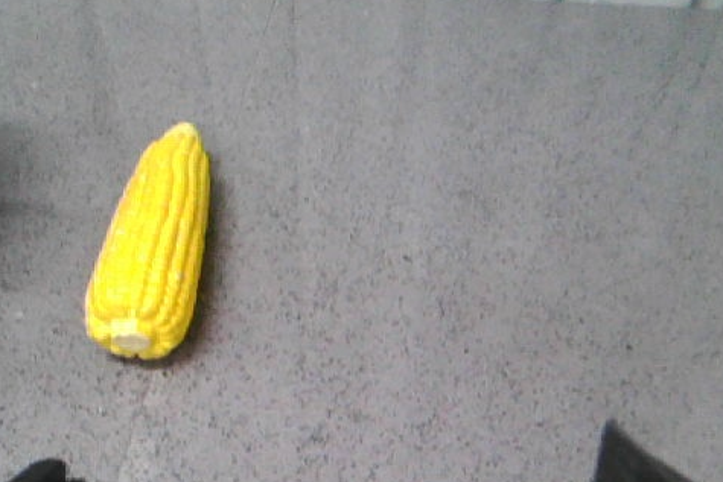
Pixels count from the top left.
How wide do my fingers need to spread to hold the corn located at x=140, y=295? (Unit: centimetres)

4.8 cm

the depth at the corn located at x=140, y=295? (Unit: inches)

13.7 in

